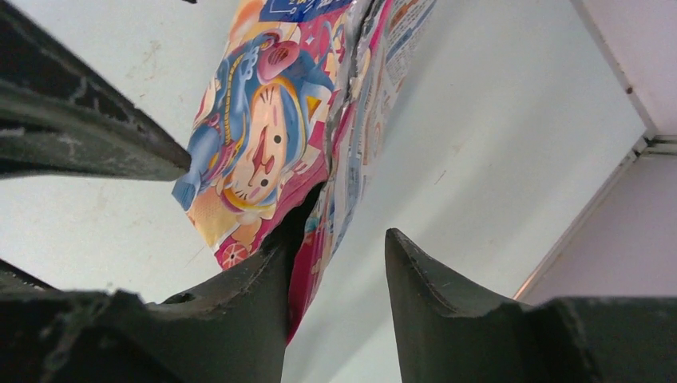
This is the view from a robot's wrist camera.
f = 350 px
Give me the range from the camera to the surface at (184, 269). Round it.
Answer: 0.40 m.
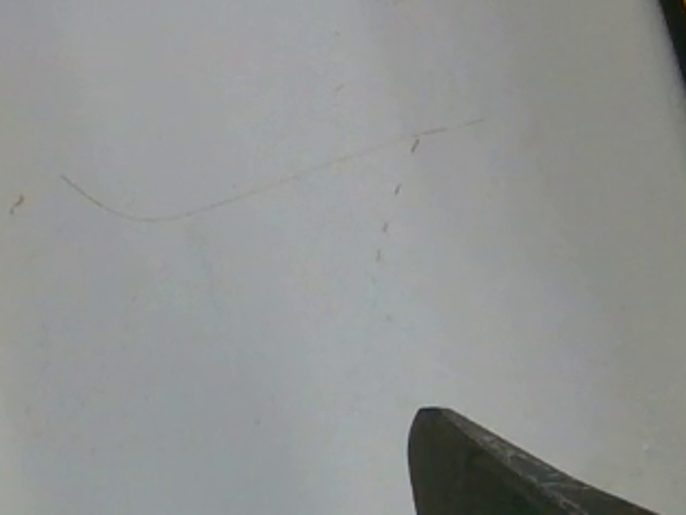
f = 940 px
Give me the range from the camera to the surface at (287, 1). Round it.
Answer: 0.39 m.
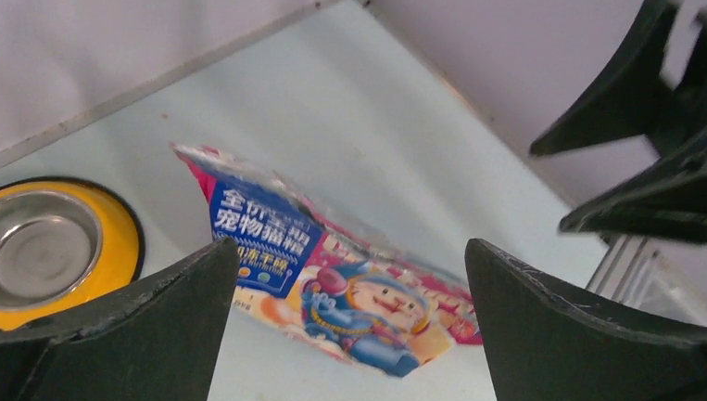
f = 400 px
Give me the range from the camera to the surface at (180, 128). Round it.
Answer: 0.59 m.
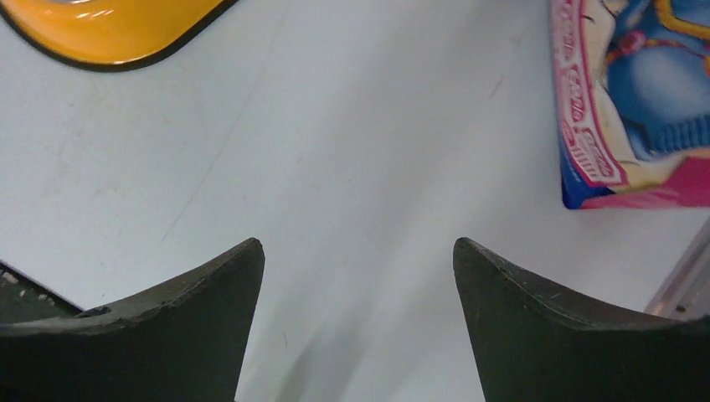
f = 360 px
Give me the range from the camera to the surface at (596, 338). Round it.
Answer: 0.06 m.
